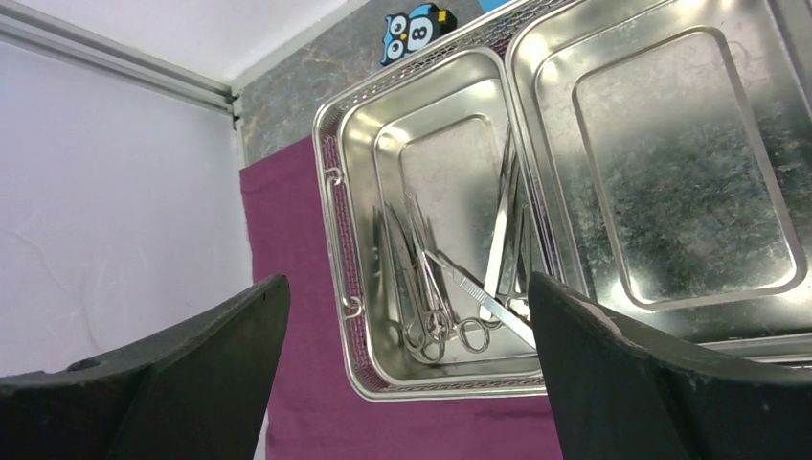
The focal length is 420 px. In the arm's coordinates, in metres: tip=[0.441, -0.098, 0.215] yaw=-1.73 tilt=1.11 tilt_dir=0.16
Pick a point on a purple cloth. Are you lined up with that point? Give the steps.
Purple cloth: pixel (328, 425)
Going straight down, the gripper lands at: (547, 284)
Error right in the picture: about -0.229 m
Error up in the picture: about -0.140 m
Picture right, in the arm's axes = (cos(yaw), sin(yaw)) = (cos(-1.73), sin(-1.73)) = (-0.159, -0.987)
Picture up, in the arm's axes = (-sin(yaw), cos(yaw)) = (0.987, -0.159)
Move = error right * picture right + error up * picture up = -0.229 * (-0.159, -0.987) + (-0.140) * (0.987, -0.159) = (-0.102, 0.248) m
Goal = tip + move = (0.441, -0.098) + (-0.102, 0.248) = (0.339, 0.150) m
Distance to move = sqrt((-0.102)^2 + 0.248^2) = 0.268 m
Lined up (within 0.02 m)? 0.268 >= 0.02, so no
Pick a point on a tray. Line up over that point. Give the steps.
Tray: pixel (661, 86)
Going straight down, the gripper lands at: (547, 284)
Error right in the picture: about 0.084 m
Error up in the picture: about 0.131 m
Picture right, in the arm's axes = (cos(yaw), sin(yaw)) = (cos(-1.73), sin(-1.73)) = (-0.159, -0.987)
Picture up, in the arm's axes = (-sin(yaw), cos(yaw)) = (0.987, -0.159)
Move = error right * picture right + error up * picture up = 0.084 * (-0.159, -0.987) + 0.131 * (0.987, -0.159) = (0.116, -0.104) m
Goal = tip + move = (0.441, -0.098) + (0.116, -0.104) = (0.557, -0.202) m
Distance to move = sqrt(0.116^2 + (-0.104)^2) = 0.156 m
Lined up already (within 0.02 m)? 0.156 >= 0.02, so no
